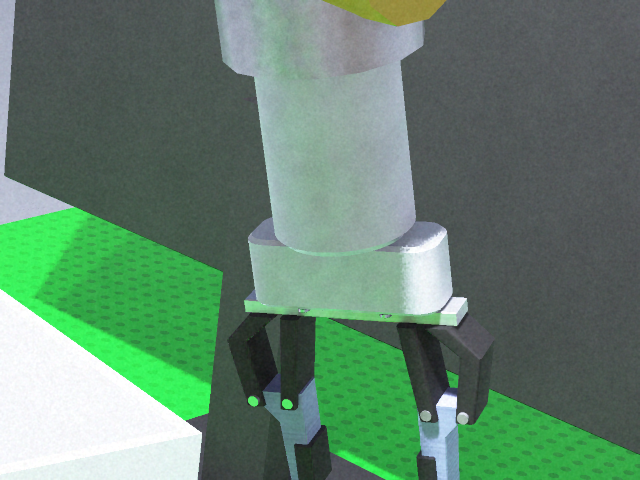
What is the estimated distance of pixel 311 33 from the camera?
0.664m

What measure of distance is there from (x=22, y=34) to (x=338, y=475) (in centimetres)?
39.0

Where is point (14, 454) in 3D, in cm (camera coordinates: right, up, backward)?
(-16.0, -11.2, -99.7)

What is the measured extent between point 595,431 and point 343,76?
0.465m

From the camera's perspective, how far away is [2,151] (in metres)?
4.093

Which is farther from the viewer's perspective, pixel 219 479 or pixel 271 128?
pixel 219 479

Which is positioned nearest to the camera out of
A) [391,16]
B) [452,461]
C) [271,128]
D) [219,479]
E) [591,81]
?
[391,16]

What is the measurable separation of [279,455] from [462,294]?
191mm

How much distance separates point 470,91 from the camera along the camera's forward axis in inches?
43.70

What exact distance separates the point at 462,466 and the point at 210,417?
216mm

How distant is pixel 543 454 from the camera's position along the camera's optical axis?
1421 millimetres

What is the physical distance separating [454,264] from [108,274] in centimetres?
60.0

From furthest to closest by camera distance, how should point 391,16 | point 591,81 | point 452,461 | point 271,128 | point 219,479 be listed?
point 219,479, point 591,81, point 452,461, point 271,128, point 391,16

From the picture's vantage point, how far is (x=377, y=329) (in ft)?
3.905

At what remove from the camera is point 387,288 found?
0.722m

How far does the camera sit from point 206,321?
5.240 feet

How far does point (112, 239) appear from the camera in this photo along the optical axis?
1.765m

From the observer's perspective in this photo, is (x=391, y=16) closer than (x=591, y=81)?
Yes

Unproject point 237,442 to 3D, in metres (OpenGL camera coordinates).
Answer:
(-0.054, -0.133, -1.255)

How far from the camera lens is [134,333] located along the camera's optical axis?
5.097 ft

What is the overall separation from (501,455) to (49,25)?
0.456 meters

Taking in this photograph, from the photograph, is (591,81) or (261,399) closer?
(261,399)

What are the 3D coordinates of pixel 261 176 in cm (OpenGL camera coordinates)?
(-3.7, 4.0, -120.0)
